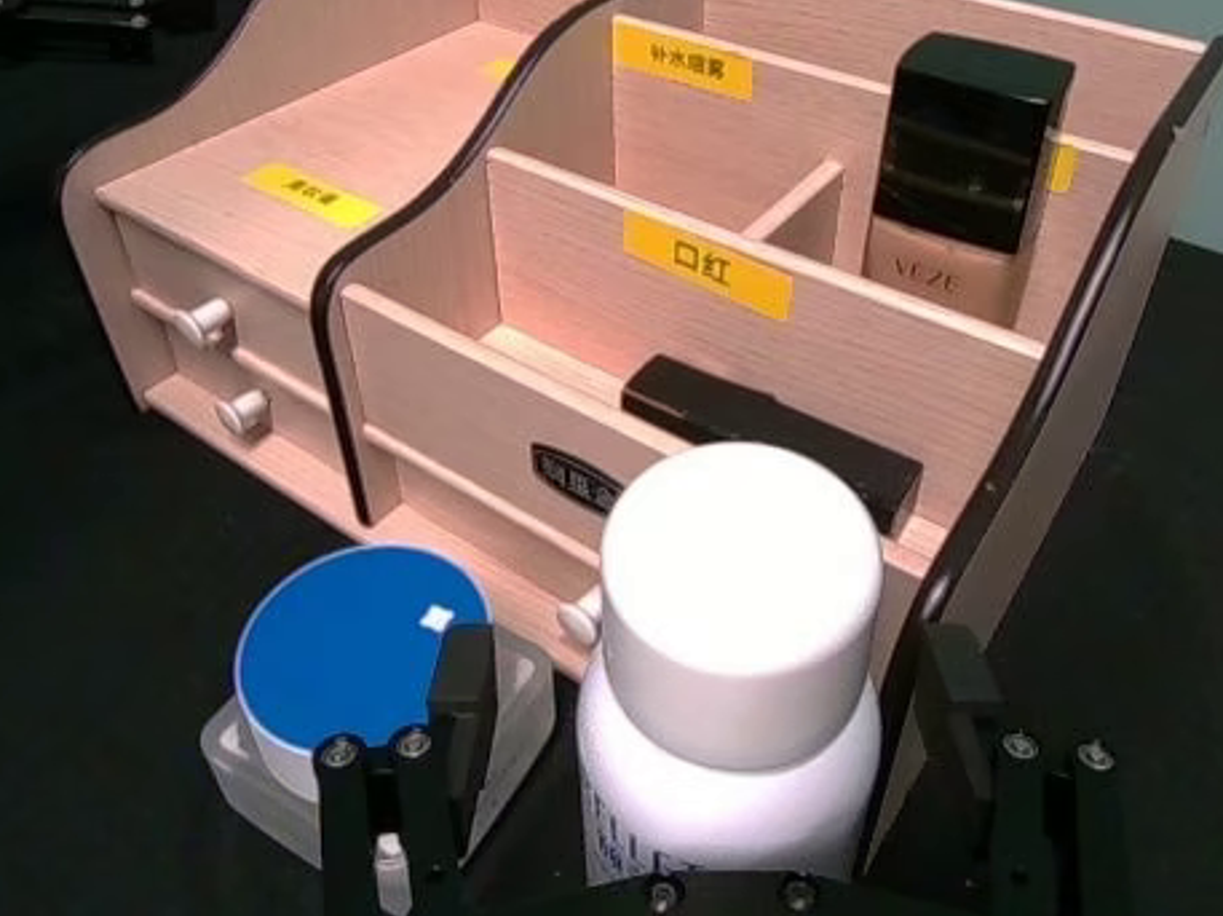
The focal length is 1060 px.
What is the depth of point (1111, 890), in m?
0.118
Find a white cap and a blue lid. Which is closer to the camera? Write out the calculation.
White cap: pixel (739, 553), depth ≈ 12.8 cm
Blue lid: pixel (341, 641), depth ≈ 22.3 cm
Comparison: 12.8 < 22.3
Closer: white cap
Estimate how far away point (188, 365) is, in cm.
35.4
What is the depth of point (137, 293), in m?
0.338
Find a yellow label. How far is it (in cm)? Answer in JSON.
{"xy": [723, 271], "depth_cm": 26.2}
